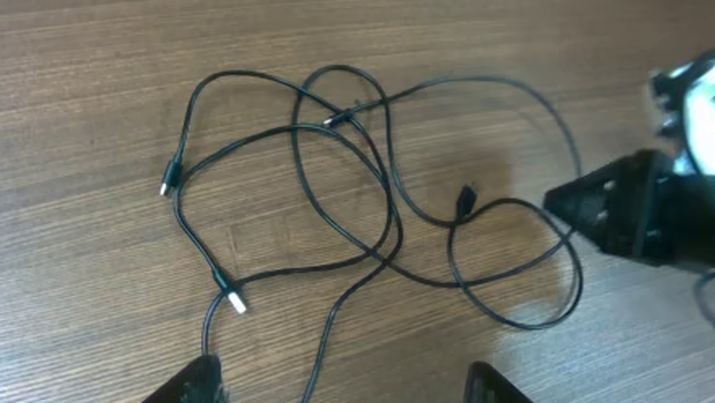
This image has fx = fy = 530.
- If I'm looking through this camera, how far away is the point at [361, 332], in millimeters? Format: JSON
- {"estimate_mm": 350}
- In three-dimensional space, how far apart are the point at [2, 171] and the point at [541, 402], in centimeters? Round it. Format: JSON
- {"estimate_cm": 39}
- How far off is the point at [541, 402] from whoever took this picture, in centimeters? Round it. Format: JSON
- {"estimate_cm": 37}
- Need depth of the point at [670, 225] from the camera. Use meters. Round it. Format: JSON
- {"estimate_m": 0.31}
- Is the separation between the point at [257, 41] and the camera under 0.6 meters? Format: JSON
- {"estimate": true}
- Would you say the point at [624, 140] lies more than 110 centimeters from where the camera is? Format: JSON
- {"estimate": false}
